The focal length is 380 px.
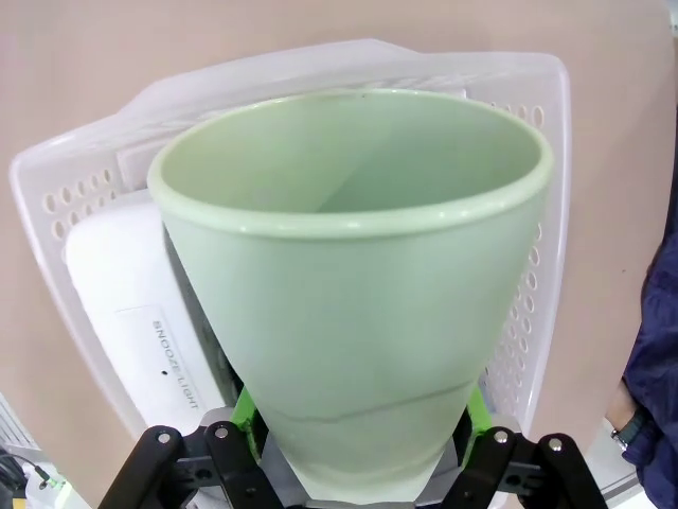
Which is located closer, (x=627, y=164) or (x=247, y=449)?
(x=247, y=449)

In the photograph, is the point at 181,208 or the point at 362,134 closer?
the point at 181,208

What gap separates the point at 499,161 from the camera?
0.268 feet

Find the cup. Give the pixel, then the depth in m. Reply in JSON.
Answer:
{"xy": [355, 287], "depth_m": 0.051}

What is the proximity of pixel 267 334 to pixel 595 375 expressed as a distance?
0.347 meters

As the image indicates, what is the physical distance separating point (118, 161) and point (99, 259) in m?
0.077

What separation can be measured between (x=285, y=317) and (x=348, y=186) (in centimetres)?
6.7

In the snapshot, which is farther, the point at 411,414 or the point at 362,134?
the point at 362,134

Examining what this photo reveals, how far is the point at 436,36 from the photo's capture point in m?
0.170

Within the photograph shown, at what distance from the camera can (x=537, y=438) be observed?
0.313 metres

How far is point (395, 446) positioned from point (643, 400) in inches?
14.98

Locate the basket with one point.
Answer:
(553, 212)

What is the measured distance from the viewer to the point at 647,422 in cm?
30.8

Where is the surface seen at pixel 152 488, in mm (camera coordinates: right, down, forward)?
(-46, 55, 74)

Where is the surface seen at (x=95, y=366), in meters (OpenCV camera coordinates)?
(-0.182, 0.077, 0.237)

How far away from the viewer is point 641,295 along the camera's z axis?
255 millimetres

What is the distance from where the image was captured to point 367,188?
114mm

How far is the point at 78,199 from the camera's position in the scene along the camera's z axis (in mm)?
188

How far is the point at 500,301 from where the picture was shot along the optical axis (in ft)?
0.212
